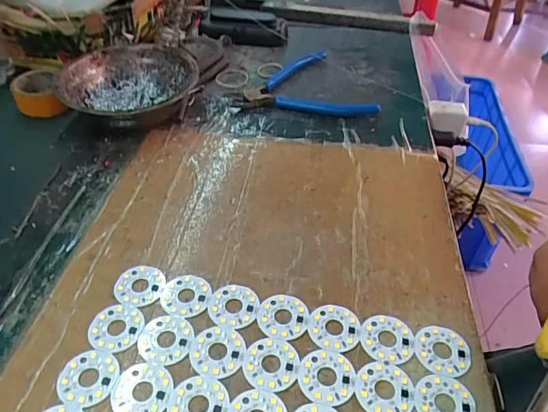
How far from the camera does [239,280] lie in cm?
28.4

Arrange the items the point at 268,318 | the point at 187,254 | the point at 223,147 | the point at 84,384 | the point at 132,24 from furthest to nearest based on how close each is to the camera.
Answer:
1. the point at 132,24
2. the point at 223,147
3. the point at 187,254
4. the point at 268,318
5. the point at 84,384

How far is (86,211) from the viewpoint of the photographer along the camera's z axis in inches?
13.11

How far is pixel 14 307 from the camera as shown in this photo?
270 mm

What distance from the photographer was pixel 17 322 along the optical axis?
0.862 feet

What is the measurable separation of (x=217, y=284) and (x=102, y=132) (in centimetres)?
20.2

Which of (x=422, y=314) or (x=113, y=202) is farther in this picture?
(x=113, y=202)

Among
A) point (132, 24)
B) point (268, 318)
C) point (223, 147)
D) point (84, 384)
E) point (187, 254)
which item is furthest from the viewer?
point (132, 24)

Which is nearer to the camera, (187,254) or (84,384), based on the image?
(84,384)

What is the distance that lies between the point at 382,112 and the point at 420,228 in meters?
0.160

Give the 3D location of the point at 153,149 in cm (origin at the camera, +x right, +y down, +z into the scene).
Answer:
(-10.6, -5.0, 38.7)

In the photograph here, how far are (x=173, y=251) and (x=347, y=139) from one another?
197 mm

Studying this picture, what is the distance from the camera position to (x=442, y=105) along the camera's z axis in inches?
21.73

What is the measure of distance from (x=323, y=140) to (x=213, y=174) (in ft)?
0.359

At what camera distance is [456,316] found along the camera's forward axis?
0.884ft

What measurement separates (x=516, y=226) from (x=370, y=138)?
0.555 metres

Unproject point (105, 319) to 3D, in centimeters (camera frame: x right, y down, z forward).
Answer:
(-9.9, 6.7, 25.9)

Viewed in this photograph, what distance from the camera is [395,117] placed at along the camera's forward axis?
1.441 ft

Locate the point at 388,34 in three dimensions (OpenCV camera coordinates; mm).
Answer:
(152, -227, 584)

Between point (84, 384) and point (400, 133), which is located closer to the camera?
point (84, 384)

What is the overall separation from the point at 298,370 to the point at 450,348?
0.290 ft

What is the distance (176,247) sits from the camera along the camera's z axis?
11.89 inches

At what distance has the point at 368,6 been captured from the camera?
692 mm
